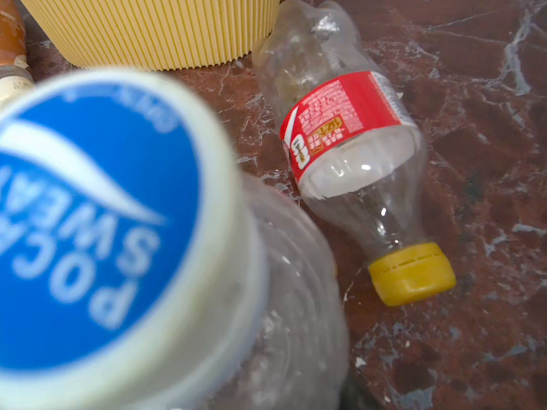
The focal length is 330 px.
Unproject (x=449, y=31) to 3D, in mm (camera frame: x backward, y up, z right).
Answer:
(-259, 117, 122)

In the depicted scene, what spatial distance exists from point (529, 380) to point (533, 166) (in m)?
0.107

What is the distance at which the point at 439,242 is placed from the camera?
0.649 feet

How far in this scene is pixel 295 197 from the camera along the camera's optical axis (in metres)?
0.205

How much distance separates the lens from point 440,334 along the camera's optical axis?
180 millimetres

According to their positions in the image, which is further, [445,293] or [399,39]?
[399,39]

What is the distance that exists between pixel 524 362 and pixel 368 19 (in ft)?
0.728

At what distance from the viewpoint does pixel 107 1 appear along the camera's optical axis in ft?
0.630

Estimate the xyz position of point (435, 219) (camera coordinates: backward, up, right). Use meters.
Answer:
(-0.203, -0.006, 0.086)

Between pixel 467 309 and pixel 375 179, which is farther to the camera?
pixel 467 309

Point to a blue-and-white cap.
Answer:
(78,236)

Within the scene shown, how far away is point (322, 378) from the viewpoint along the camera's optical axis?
0.082 meters

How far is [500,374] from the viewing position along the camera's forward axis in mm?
174

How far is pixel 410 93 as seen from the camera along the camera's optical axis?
237mm

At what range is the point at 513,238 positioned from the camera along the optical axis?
19.9 centimetres

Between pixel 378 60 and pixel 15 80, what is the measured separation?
26.4 centimetres

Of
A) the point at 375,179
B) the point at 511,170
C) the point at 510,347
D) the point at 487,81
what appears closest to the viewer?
the point at 375,179

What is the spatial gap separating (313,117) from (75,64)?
217 mm
